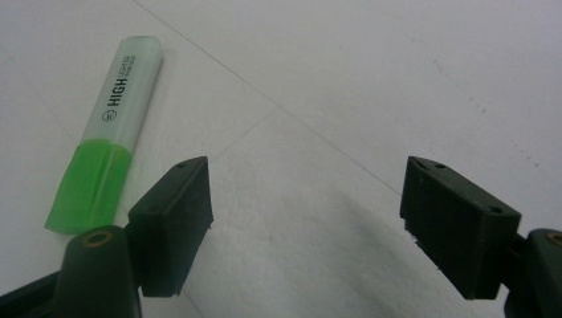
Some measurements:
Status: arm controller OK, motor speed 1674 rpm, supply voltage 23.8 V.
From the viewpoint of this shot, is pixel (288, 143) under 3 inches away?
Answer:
No.
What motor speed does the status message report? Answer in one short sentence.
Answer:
The reported motor speed is 1674 rpm.
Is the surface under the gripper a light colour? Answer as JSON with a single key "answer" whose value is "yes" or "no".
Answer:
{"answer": "yes"}
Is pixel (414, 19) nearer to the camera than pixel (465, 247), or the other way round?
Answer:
pixel (465, 247)
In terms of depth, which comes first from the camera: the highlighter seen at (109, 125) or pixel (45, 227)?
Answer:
pixel (45, 227)
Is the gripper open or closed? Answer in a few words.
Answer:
It is open.
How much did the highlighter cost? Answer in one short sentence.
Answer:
I can't tell the highlighter's price from the photo.
